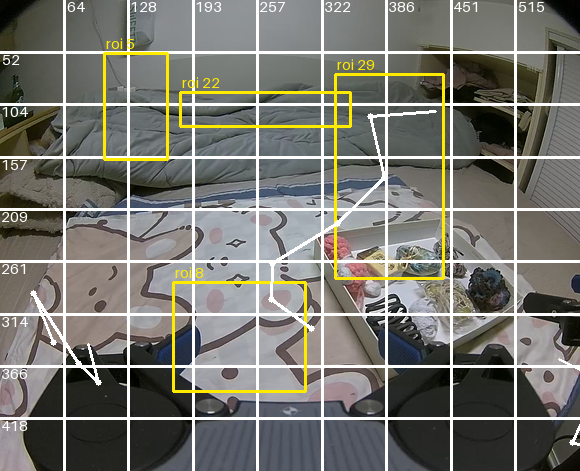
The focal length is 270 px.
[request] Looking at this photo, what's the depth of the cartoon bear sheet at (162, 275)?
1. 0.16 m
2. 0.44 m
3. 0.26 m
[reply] 2
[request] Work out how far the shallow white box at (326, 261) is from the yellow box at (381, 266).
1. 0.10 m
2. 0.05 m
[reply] 1
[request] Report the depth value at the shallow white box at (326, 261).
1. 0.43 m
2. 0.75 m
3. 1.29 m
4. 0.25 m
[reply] 1
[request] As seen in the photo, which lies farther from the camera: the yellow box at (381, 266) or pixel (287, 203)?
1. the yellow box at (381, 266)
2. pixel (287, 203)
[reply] 2
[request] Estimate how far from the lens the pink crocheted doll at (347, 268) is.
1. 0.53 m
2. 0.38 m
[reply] 2
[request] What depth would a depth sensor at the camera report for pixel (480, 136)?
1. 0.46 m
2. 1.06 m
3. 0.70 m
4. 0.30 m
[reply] 2
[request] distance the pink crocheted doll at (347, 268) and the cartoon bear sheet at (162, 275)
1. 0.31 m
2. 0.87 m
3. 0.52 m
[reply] 1
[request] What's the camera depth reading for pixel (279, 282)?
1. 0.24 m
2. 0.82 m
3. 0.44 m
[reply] 3
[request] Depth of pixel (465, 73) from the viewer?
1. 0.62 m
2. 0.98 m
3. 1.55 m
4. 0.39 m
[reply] 2
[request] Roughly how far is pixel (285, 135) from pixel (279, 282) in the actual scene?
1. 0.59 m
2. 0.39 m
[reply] 1
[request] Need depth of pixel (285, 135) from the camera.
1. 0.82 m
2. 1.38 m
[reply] 1
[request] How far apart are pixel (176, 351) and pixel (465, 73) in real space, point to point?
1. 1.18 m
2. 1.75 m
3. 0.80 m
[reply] 2
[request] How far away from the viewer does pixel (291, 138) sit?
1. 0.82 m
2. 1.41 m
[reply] 1
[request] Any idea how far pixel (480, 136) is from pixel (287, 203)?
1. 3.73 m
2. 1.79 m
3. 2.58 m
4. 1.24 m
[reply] 4
